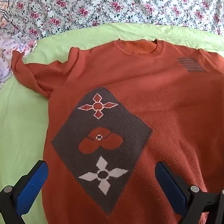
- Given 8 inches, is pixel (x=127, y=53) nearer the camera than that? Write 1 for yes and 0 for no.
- 0
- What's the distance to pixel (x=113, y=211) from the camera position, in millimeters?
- about 137 millimeters
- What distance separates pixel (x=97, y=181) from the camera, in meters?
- about 0.168 meters
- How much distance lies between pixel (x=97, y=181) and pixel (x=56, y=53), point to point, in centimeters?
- about 48.1 centimeters
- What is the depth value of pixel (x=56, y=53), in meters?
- about 0.443 meters
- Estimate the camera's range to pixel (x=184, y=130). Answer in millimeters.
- about 212 millimeters
